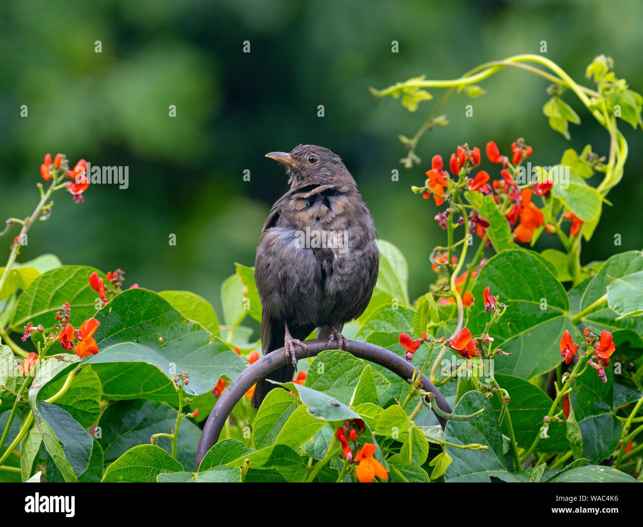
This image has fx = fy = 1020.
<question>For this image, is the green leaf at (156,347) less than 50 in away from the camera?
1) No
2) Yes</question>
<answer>2) Yes</answer>
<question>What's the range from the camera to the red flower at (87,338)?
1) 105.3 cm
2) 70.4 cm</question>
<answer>2) 70.4 cm</answer>
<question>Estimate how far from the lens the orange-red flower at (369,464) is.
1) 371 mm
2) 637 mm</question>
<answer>2) 637 mm</answer>
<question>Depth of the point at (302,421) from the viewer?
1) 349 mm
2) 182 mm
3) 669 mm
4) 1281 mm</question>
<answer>3) 669 mm</answer>
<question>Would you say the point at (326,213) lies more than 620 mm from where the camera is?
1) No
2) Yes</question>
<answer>2) Yes</answer>
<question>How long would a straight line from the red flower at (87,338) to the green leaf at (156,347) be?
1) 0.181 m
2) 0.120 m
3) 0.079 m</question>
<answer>3) 0.079 m</answer>
